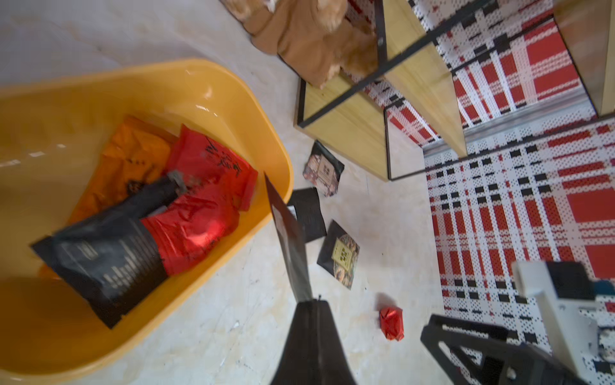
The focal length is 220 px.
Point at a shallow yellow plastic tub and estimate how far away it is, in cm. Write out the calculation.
Location: (61, 119)
Edge pixels: (146, 65), (146, 334)
Size in pixels = 334 − 65 = 269 px
Physical size ≈ 19.1 cm
Distance = focal length × physical size / size in pixels = 220 × 19.1 / 269 = 15.6 cm
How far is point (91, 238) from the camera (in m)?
0.151
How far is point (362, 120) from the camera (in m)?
0.505
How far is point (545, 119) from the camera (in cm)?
59.3
